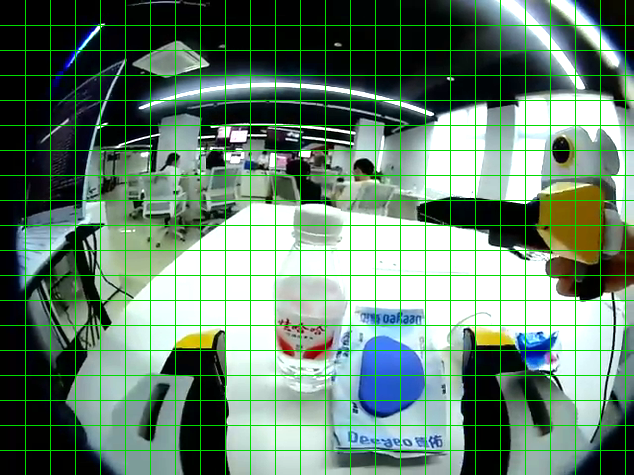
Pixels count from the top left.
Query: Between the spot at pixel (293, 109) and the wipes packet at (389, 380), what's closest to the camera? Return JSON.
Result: {"answer": "wipes packet at (389, 380)"}
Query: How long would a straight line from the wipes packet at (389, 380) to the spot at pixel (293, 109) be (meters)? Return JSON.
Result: {"answer_m": 6.13}
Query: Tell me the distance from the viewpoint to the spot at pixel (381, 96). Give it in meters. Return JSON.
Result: {"answer_m": 3.28}
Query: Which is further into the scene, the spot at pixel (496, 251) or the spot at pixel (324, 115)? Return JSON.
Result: {"answer": "spot at pixel (324, 115)"}
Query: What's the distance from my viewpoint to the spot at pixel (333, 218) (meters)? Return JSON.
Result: {"answer_m": 0.13}
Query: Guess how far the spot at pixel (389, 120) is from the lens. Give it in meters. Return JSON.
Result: {"answer_m": 5.09}
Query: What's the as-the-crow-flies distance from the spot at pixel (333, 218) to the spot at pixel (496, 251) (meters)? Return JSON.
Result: {"answer_m": 1.00}
